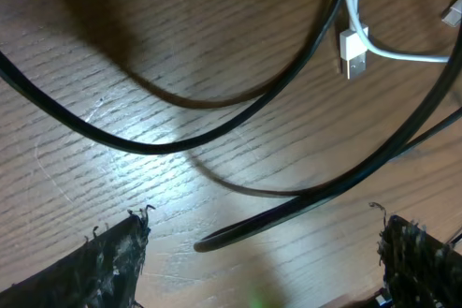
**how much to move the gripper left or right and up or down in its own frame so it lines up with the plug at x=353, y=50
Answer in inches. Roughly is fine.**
2 inches to the right; 2 inches up

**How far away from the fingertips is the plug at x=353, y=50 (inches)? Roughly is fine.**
around 4 inches

